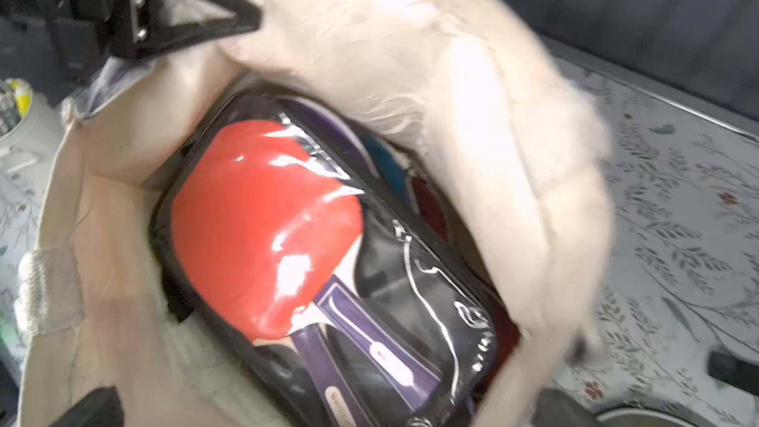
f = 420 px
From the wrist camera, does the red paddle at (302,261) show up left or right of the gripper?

left

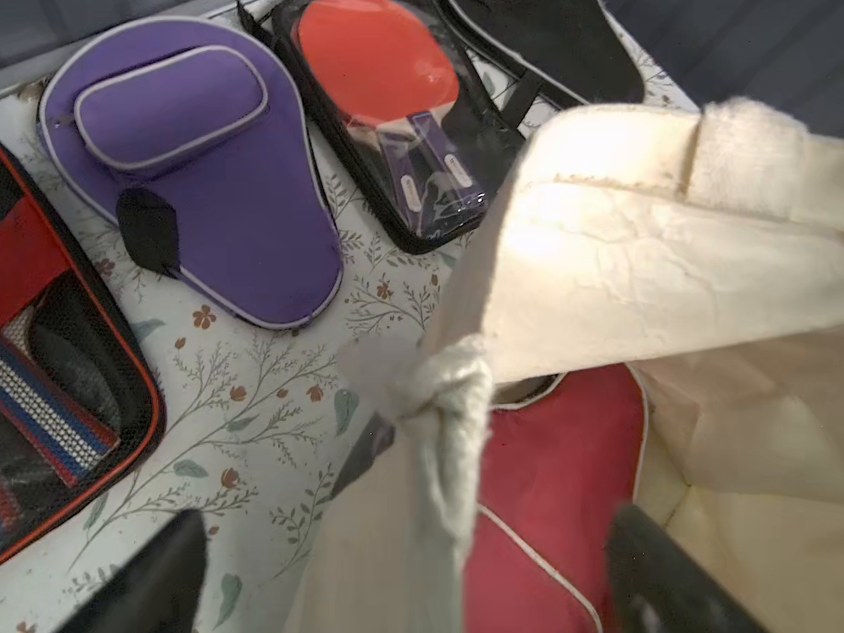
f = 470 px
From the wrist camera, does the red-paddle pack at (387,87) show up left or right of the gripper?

left

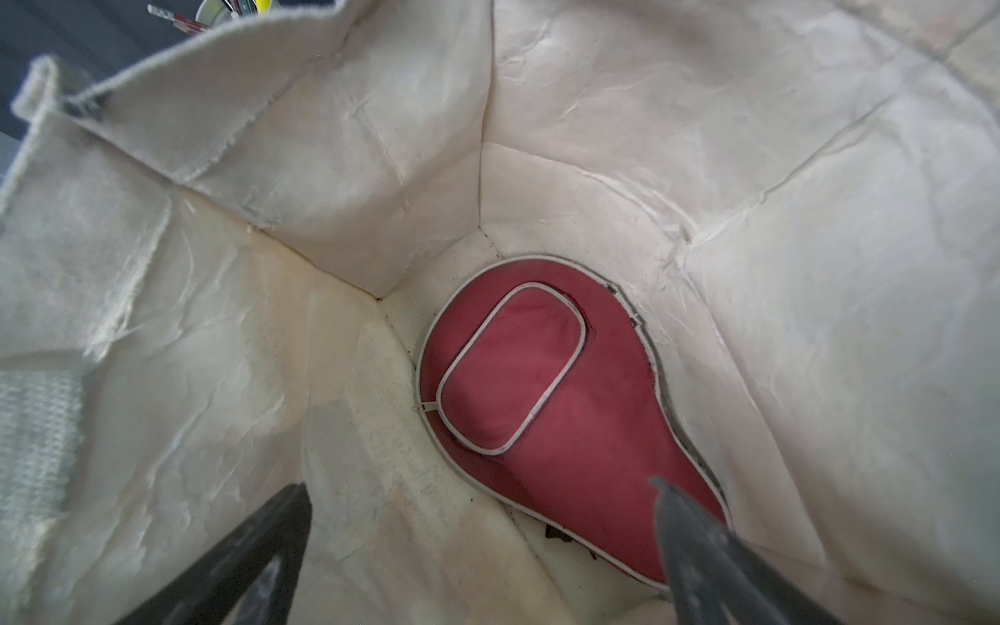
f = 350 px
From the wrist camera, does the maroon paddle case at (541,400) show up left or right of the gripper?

right

